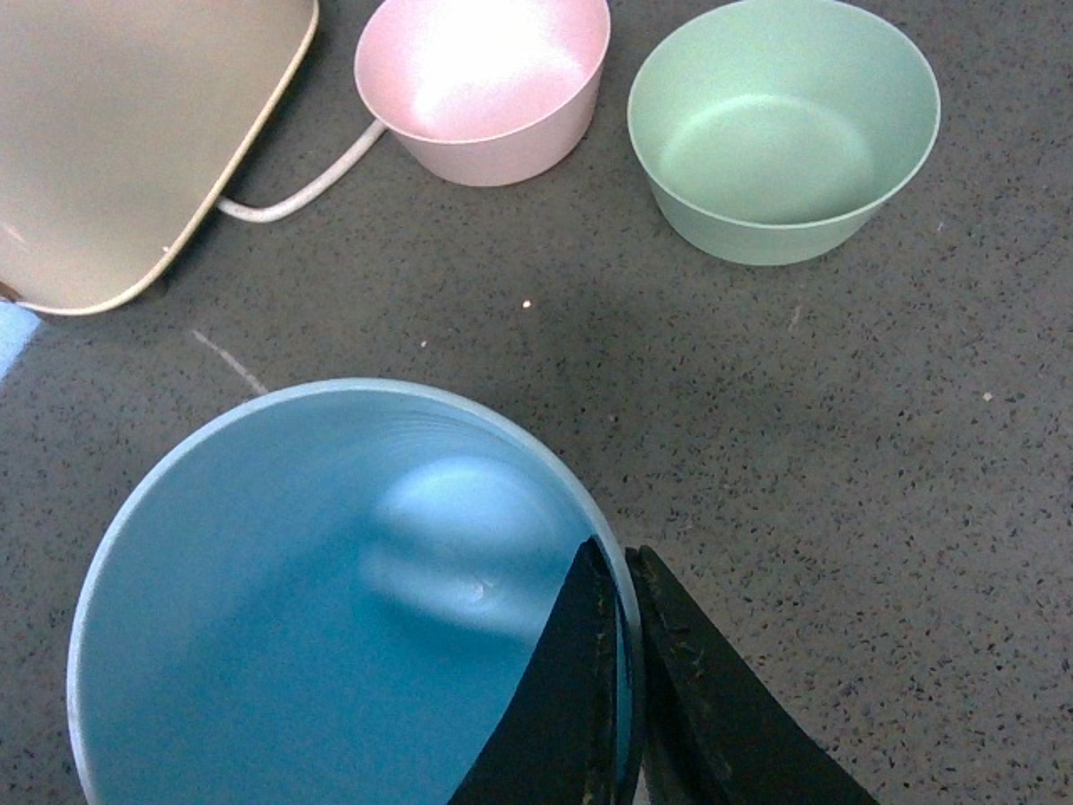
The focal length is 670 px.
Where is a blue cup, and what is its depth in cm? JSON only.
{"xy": [322, 587], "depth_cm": 14.4}
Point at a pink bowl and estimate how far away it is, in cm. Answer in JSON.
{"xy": [482, 84], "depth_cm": 34.1}
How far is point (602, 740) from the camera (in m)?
0.06
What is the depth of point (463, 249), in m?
0.31
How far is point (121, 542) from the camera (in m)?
0.10
